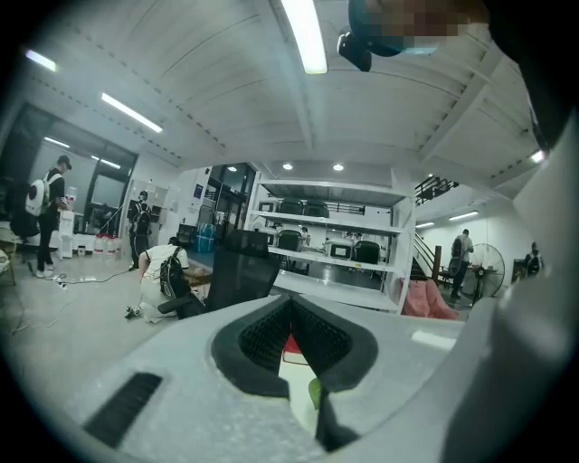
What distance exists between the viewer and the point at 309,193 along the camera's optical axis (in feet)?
6.235

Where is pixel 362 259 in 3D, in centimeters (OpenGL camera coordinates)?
(81.3, -35.4, -141.5)

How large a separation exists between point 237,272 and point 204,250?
3767mm

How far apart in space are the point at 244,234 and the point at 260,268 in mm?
264

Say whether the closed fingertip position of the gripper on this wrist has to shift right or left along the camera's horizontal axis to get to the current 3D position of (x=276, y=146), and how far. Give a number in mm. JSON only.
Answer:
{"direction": "left", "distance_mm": 276}

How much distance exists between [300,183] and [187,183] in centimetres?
398.4

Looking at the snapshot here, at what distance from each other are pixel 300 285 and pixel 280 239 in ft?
2.065

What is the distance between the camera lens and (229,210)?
232.24 inches

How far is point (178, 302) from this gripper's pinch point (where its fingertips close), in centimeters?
96.5

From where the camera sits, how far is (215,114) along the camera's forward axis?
1635 millimetres

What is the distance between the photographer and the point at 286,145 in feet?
7.698

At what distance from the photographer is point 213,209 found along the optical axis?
4.966 metres

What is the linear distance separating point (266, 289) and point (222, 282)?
33.7cm

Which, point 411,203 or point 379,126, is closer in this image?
point 411,203

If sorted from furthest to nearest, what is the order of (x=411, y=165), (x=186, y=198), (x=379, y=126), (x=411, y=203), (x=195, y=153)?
(x=186, y=198), (x=195, y=153), (x=411, y=165), (x=379, y=126), (x=411, y=203)

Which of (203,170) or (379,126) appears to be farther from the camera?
(203,170)

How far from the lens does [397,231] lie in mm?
1278

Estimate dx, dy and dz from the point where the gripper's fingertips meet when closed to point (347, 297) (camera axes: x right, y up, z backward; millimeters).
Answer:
(644, -733, -1271)

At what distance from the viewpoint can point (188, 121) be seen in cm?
163.2

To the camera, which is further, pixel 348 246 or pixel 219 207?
pixel 219 207

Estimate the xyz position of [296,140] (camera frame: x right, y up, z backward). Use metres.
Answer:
(0.109, 1.599, -2.216)

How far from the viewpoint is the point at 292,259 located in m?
3.536

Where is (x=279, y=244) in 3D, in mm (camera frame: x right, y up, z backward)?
(-142, -202, -1712)

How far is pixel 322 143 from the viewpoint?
217.4 centimetres

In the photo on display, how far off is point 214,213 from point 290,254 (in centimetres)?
475.4

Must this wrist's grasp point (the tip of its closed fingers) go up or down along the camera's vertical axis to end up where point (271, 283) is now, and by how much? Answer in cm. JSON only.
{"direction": "down", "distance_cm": 30.3}

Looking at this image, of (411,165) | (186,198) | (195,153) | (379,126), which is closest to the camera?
(379,126)
